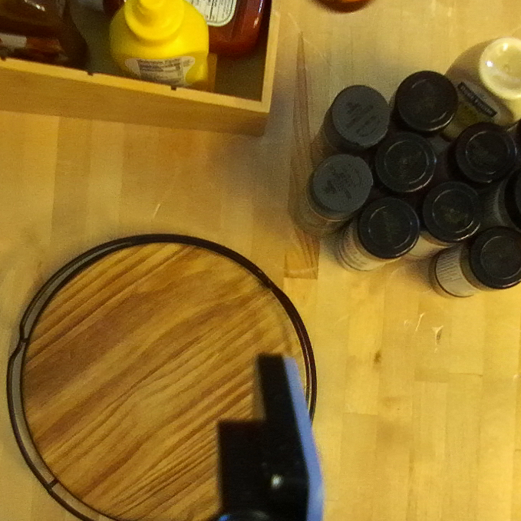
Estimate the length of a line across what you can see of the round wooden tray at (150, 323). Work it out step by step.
Real span ≈ 24.5 cm
Edges: (46, 488), (252, 265)
Apparent span = √((252 − 46)² + (488 − 265)²) = 304 px
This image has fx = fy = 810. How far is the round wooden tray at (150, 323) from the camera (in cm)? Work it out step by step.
Distance = focal length × real span ÷ apparent span = 810 × 24.5 ÷ 304 = 65.3 cm
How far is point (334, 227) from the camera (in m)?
0.598
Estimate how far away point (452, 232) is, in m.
0.563
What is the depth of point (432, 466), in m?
0.666
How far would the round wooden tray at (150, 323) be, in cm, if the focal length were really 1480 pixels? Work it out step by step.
Distance = focal length × real span ÷ apparent span = 1480 × 24.5 ÷ 304 = 119.3 cm
